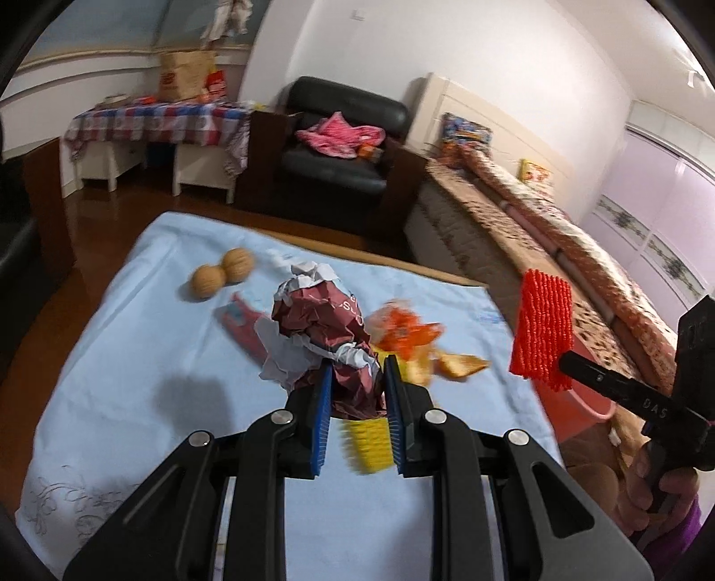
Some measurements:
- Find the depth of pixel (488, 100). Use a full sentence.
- Pixel (488, 100) has a depth from the camera of 1.502 m.
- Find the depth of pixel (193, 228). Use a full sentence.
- Pixel (193, 228) has a depth from the camera of 0.297 m.
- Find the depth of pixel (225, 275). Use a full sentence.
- Pixel (225, 275) has a depth from the camera of 0.258 m.
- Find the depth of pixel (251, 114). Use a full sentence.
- Pixel (251, 114) has a depth from the camera of 0.999 m.
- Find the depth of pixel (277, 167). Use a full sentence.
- Pixel (277, 167) has a depth from the camera of 1.174 m.
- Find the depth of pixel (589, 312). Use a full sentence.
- Pixel (589, 312) has a depth from the camera of 0.537 m.
